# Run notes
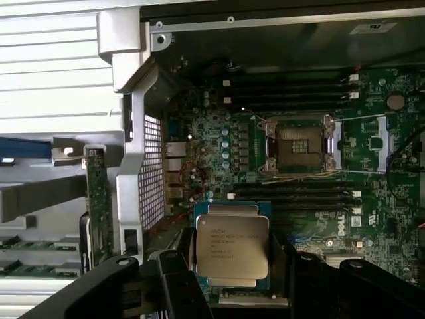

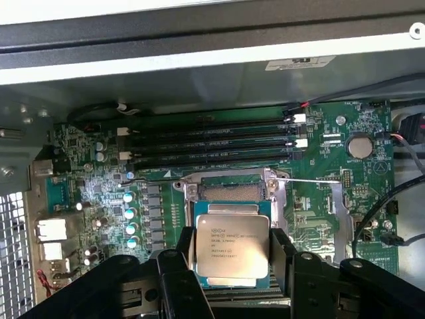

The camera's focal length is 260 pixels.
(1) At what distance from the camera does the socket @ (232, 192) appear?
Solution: approx. 22.8 cm
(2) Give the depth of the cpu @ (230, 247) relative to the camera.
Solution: approx. 14.1 cm
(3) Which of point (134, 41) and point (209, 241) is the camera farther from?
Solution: point (209, 241)
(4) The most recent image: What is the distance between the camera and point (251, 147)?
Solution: approx. 22.8 cm
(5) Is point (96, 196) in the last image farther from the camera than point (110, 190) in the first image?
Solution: nope
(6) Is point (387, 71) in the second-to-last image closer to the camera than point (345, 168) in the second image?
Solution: nope
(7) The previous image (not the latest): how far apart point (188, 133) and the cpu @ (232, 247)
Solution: approx. 21.5 cm
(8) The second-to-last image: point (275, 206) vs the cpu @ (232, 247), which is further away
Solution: point (275, 206)
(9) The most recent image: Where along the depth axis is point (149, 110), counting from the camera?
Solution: approx. 22.8 cm
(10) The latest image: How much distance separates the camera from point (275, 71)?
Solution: approx. 13.6 cm
